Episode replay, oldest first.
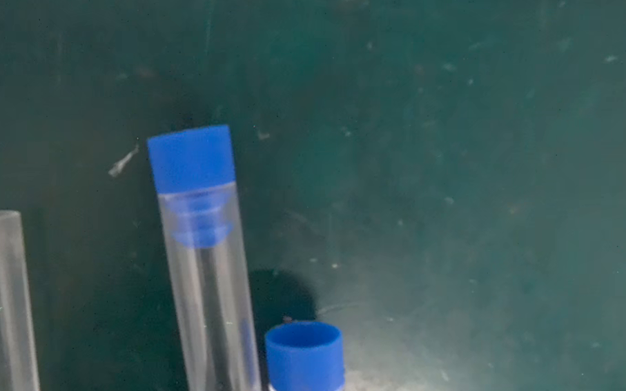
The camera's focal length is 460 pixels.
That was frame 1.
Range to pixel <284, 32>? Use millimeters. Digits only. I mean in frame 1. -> 94
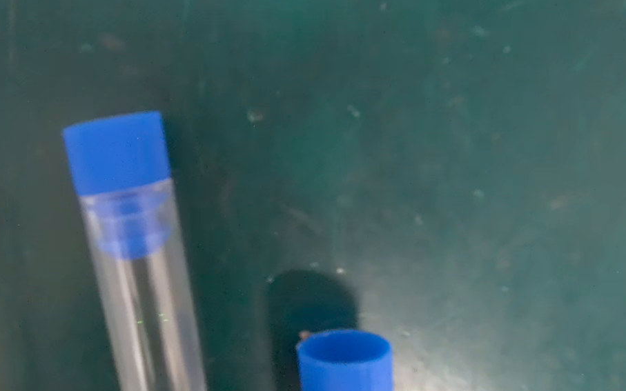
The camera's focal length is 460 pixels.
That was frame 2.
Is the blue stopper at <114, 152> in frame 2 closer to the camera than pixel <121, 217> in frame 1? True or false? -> true
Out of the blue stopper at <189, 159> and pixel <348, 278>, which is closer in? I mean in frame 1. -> blue stopper at <189, 159>
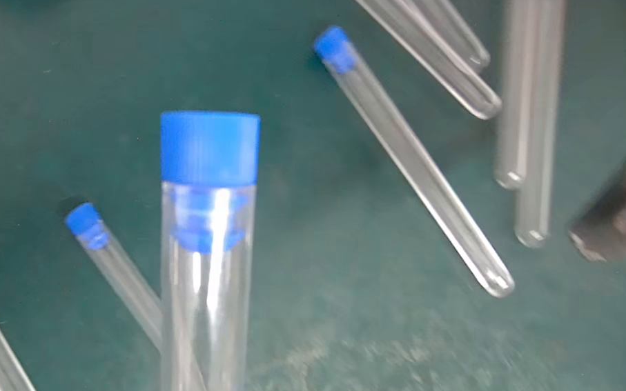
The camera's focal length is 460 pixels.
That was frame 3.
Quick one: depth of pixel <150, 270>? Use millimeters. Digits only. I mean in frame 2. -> 68
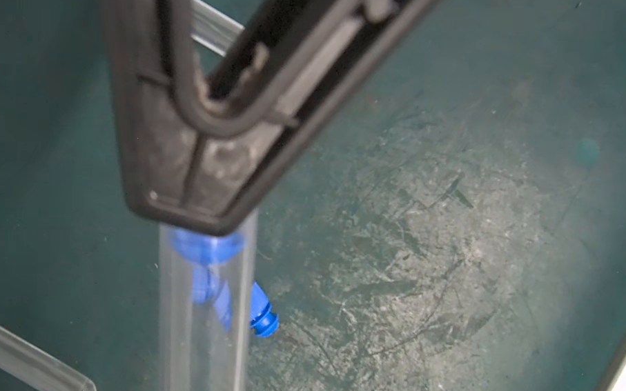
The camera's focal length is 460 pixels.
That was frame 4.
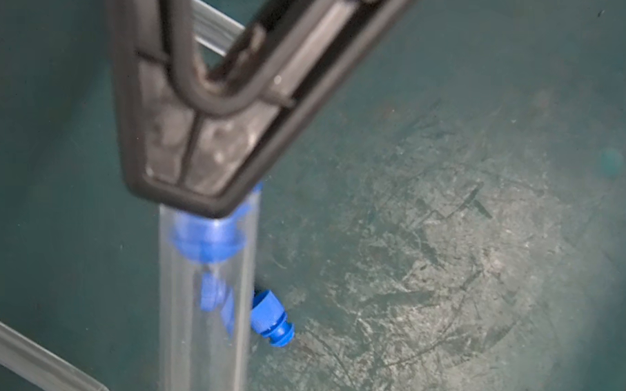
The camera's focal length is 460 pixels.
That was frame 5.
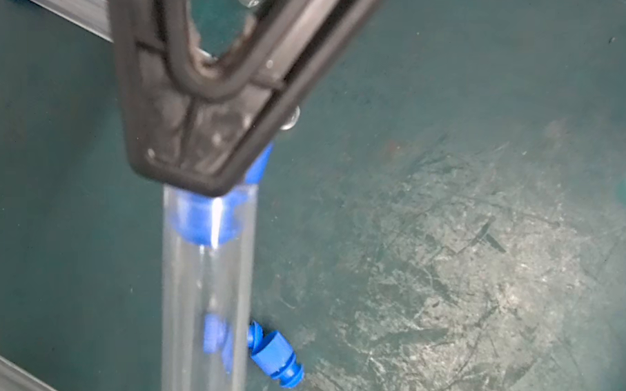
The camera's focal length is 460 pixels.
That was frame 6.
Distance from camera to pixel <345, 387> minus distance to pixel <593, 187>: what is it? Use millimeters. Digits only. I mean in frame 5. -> -34
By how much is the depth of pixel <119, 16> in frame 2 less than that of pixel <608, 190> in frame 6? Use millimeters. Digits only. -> 156
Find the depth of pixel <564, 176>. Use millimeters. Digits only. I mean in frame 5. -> 231
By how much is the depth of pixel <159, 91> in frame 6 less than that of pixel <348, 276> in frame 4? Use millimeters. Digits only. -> 147
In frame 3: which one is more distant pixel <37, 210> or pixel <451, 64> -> pixel <451, 64>
